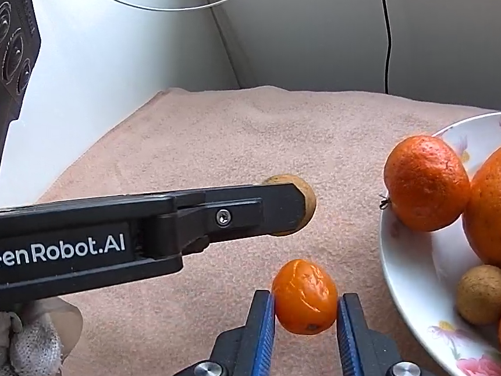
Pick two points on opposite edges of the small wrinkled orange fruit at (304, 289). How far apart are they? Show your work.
Actual span: about 2.8 cm
Edge pixels: (304, 259), (304, 335)
Span in the image = 335 - 259 = 76 px
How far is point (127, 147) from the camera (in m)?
0.353
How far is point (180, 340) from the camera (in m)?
0.175
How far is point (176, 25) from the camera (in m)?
0.433
